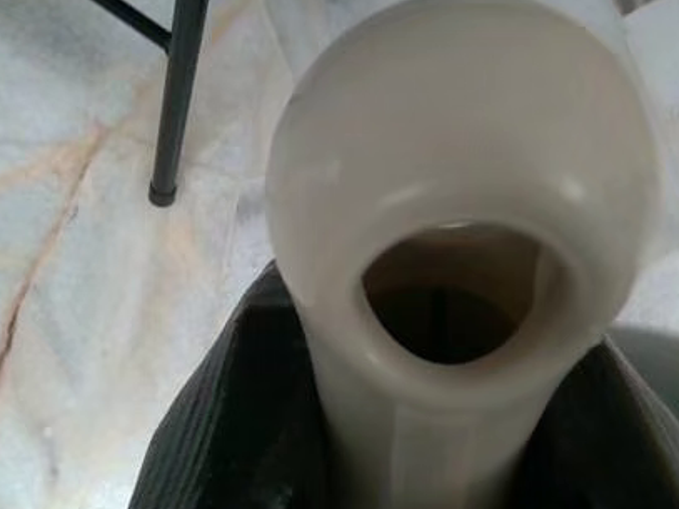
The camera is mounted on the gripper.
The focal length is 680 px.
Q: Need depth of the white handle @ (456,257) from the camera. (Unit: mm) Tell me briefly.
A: From the viewpoint of this photo, the white handle @ (456,257) is 57mm away.
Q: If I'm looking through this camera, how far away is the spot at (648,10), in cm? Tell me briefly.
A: Along the camera's viewing axis, the spot at (648,10) is 67.2cm out.
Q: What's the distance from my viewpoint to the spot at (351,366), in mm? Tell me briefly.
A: The spot at (351,366) lies at roughly 56mm from the camera.
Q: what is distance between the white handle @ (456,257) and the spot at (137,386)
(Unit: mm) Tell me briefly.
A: The direct distance between the white handle @ (456,257) and the spot at (137,386) works out to 642mm.
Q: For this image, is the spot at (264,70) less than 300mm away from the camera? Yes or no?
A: No
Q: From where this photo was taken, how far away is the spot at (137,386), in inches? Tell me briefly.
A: The spot at (137,386) lies at roughly 25.7in from the camera.
